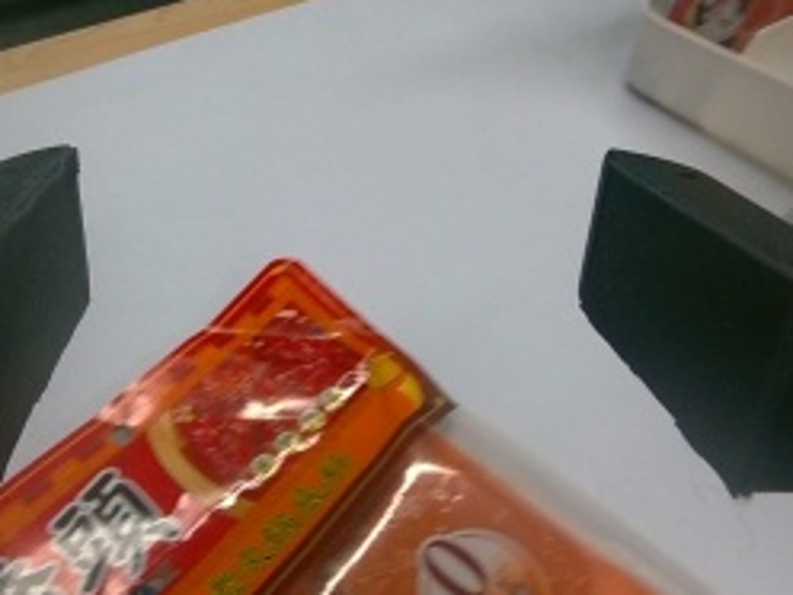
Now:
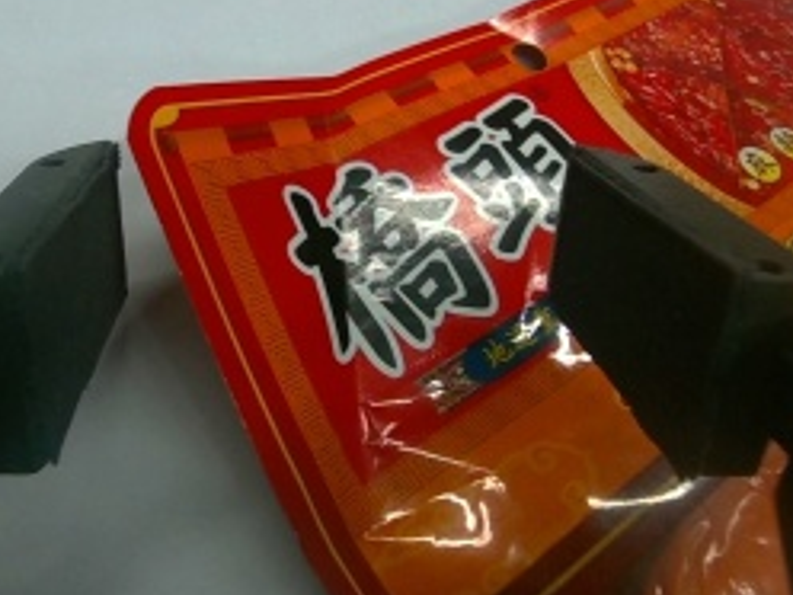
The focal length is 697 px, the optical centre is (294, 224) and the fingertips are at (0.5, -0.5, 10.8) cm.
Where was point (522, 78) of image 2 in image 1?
[114, 453]
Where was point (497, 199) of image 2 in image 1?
[84, 555]
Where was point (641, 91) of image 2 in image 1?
[193, 435]
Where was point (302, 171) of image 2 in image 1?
out of view
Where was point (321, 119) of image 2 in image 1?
out of view
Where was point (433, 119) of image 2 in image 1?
[47, 509]
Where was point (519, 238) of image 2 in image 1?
[96, 579]
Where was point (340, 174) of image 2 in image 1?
out of view
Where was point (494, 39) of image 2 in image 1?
[97, 429]
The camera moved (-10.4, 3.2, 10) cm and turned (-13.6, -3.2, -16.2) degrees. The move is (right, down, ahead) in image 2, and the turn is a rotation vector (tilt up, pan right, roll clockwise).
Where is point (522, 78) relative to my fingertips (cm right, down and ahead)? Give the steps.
In image 1: (114, 453)
Lens distortion: small
Without the rotation = (114, 453) rotated by (13.6, 3.2, 16.2) degrees = (130, 230)
Shift in x = 130 − 522 = -392 px
Pixels from centre = 130 − 294 = -164 px
Depth = (focal length × move right − pixels from centre × move ahead) ÷ shift = (697 × (-10.4) − (-164) × 10) ÷ (-392) = (-7248.8 − (-1640)) ÷ (-392) = -5608.8 ÷ (-392) = 14.3 cm
Right of the camera = (x − centre x) × depth ÷ focal length = (522 − 294) × 14.3 ÷ 697 = 4.7 cm
Down from the camera = (y − centre y) × depth ÷ focal length = (78 − 224) × 14.3 ÷ 697 = -3.0 cm
From the fingertips = (right, down, depth) − fingertips = (4.7, -3.0, 14.3) − (0.5, -0.5, 10.8) = (4.2, -2.5, 3.5) cm
Would closing now pinch that exact spot? no
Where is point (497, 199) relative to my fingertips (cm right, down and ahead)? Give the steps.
In image 1: (84, 555)
Lens distortion: small
Without the rotation = (84, 555) rotated by (13.6, 3.2, 16.2) degrees = (84, 309)
Shift in x = 84 − 497 = -413 px
Pixels from centre = 84 − 294 = -210 px
Depth = (focal length × move right − pixels from centre × move ahead) ÷ shift = (697 × (-10.4) − (-210) × 10) ÷ (-413) = (-7248.8 − (-2100)) ÷ (-413) = -5148.8 ÷ (-413) = 12.5 cm
Right of the camera = (x − centre x) × depth ÷ focal length = (497 − 294) × 12.5 ÷ 697 = 3.6 cm
Down from the camera = (y − centre y) × depth ÷ focal length = (199 − 224) × 12.5 ÷ 697 = -0.4 cm
From the fingertips = (right, down, depth) − fingertips = (3.6, -0.4, 12.5) − (0.5, -0.5, 10.8) = (3.1, 0.1, 1.7) cm
Would closing now pinch that exact spot? no
